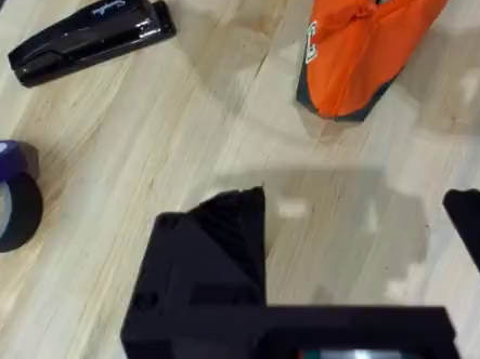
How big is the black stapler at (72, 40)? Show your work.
True size ~ 17.5 cm
Edges: (10, 63), (166, 7)
Apparent size = sqrt((166 - 10)**2 + (63 - 7)**2) = 166 px
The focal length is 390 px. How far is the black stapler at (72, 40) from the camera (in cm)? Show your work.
Distance from the camera = focal length * true size / apparent size = 390 * 17.5 / 166 = 41.1 cm
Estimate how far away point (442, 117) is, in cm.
40.9
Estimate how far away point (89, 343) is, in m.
0.411
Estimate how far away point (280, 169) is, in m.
0.416
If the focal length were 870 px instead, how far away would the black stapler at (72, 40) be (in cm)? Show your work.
Distance from the camera = focal length * true size / apparent size = 870 * 17.5 / 166 = 91.7 cm
